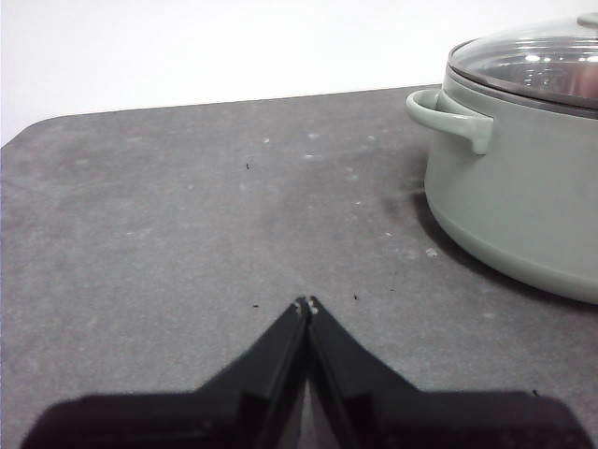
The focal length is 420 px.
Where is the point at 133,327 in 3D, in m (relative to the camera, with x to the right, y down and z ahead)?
(-0.119, 0.071, 0.293)

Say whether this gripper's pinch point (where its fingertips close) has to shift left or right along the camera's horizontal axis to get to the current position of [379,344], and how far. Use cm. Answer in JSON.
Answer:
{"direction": "right", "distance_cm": 4.7}

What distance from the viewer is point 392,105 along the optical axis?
27.47 inches

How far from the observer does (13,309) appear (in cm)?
31.4

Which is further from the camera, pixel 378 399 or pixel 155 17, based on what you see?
pixel 155 17

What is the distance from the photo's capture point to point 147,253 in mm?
367

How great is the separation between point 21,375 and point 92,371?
0.044 meters

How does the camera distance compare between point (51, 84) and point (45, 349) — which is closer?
point (45, 349)

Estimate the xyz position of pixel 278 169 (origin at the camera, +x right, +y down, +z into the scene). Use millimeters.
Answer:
(-32, -66, 503)

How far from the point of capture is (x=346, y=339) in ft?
0.335

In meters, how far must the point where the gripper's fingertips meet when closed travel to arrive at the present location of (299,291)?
0.186

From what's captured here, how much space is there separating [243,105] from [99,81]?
0.794 ft

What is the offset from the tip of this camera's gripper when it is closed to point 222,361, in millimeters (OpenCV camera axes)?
(-52, 58, 132)

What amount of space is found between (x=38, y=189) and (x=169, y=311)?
0.295 meters

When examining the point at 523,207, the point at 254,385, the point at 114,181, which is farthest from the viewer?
the point at 114,181

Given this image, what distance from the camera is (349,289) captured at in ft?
1.039

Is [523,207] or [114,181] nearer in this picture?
[523,207]

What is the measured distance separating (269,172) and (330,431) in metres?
0.425

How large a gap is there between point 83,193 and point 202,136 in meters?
0.195

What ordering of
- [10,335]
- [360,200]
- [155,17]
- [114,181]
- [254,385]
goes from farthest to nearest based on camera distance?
[155,17]
[114,181]
[360,200]
[10,335]
[254,385]

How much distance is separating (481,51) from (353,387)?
362mm

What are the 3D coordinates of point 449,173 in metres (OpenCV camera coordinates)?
(0.106, -0.038, 0.313)

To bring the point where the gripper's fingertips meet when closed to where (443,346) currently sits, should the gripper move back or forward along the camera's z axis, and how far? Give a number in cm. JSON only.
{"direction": "forward", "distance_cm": 13.5}

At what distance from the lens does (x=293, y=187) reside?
0.463m

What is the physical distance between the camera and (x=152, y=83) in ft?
2.403

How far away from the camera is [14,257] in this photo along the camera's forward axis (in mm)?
372

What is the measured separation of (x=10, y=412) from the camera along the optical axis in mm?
241
